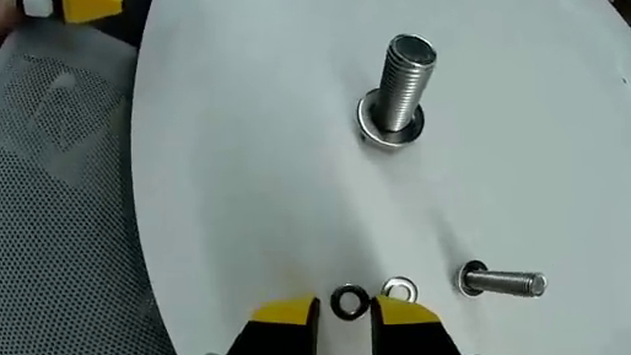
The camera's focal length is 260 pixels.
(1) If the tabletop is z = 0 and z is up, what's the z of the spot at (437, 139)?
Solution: 0.0 in
